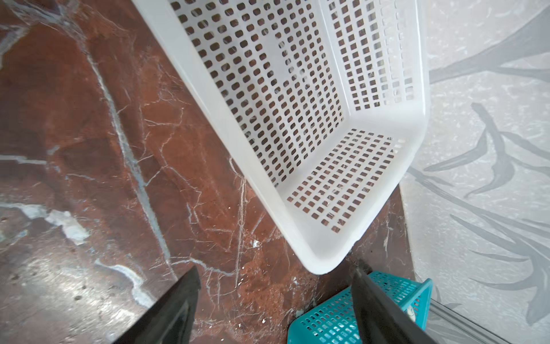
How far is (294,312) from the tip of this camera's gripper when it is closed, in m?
0.299

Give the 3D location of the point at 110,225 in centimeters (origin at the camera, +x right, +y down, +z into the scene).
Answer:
(-14.5, 4.5, 17.1)

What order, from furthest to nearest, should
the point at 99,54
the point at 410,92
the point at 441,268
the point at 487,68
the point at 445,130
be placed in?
the point at 441,268 > the point at 445,130 > the point at 487,68 > the point at 410,92 > the point at 99,54

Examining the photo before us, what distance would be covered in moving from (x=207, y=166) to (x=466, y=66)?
1.393ft

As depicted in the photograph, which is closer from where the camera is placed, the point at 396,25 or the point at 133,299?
the point at 133,299

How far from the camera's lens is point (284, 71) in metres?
0.243

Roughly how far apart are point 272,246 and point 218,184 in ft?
0.405

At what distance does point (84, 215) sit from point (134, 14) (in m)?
0.161

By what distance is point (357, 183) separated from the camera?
0.800 ft

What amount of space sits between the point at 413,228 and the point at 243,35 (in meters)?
0.681

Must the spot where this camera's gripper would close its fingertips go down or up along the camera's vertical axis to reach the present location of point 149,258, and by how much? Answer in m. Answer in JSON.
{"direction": "down", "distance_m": 0.030}

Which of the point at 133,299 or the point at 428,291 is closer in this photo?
the point at 133,299

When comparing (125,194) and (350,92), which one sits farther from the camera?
(350,92)

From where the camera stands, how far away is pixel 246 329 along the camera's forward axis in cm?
27.6

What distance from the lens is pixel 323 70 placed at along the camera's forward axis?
278 millimetres

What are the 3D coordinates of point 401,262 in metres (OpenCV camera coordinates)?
(0.382, 0.256, 0.578)

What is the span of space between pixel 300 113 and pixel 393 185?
14.5cm

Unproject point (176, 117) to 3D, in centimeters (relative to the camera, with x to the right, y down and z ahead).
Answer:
(-9.5, -4.9, 18.8)

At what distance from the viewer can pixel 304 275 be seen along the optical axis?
33.2cm

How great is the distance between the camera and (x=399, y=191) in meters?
0.493

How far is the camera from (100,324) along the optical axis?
0.177 metres

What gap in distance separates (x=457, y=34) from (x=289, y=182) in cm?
33.6

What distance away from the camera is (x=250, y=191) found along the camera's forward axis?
24.8cm

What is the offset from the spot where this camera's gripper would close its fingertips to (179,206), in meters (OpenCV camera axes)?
(-0.098, -0.017, 0.107)

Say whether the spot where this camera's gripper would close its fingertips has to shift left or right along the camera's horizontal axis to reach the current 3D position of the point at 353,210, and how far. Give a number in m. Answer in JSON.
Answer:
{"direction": "right", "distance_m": 0.091}

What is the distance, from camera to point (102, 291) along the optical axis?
0.175m

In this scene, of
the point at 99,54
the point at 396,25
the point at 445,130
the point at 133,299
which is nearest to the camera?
the point at 99,54
